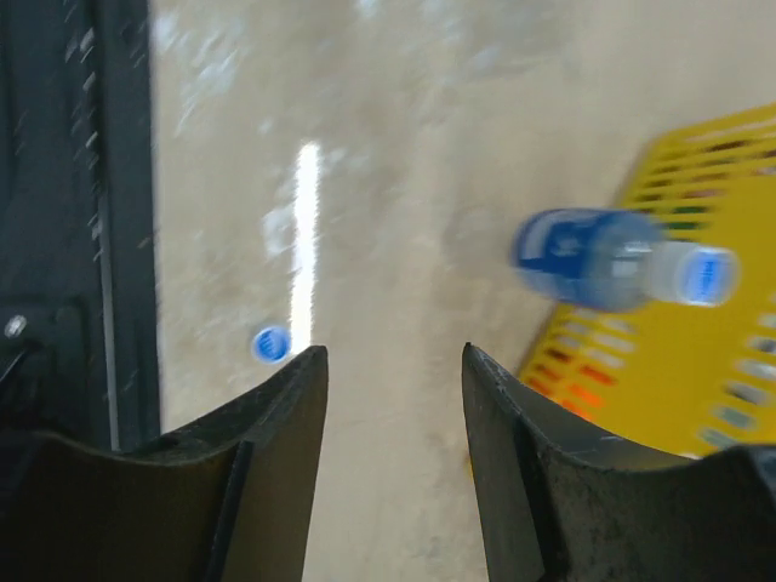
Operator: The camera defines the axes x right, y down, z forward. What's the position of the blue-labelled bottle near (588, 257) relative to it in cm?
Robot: (10.5, -2.2, 26.2)
